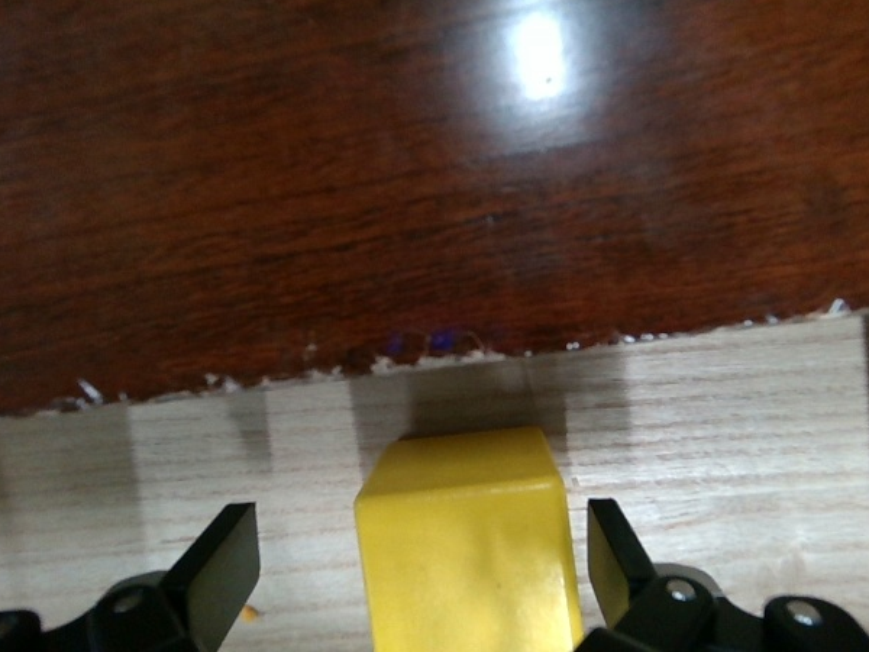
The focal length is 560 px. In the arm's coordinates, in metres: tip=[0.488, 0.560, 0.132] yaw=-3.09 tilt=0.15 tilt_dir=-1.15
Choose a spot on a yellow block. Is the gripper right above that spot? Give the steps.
Yellow block: at (461, 513)
Going straight down, the gripper lands at: (422, 510)
Gap right in the picture: about 0.014 m
Gap up in the picture: about 0.011 m
Picture right, in the arm's axes = (cos(yaw), sin(yaw)) = (cos(-3.09), sin(-3.09)) = (-0.999, -0.052)
Picture up, in the arm's axes = (-sin(yaw), cos(yaw)) = (0.052, -0.999)
Move = gap right * picture right + gap up * picture up = 0.014 * (-0.999, -0.052) + 0.011 * (0.052, -0.999) = (-0.013, -0.012) m
Target = tip + move = (0.488, 0.560) + (-0.013, -0.012) = (0.475, 0.548) m
Length of the move = sqrt((-0.013)^2 + (-0.012)^2) = 0.018 m
Lined up (within 0.02 m)? 0.018 < 0.02, so yes
